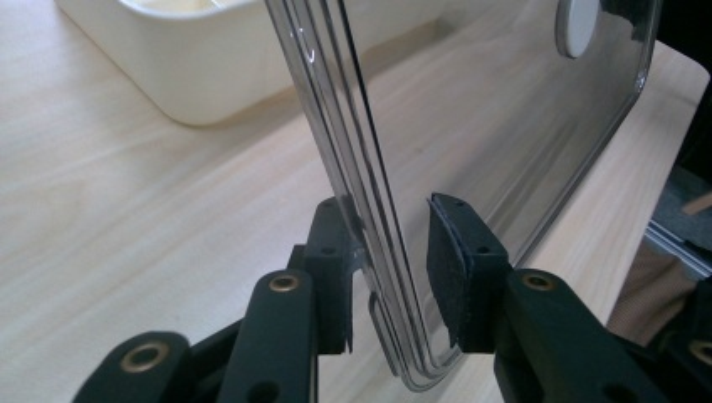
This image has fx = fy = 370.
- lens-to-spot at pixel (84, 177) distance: 19.4 centimeters
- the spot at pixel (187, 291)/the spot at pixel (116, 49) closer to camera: the spot at pixel (187, 291)
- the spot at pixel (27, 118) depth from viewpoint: 20.6 centimeters
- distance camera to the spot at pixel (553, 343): 5.4 centimeters
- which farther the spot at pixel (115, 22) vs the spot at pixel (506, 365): the spot at pixel (115, 22)
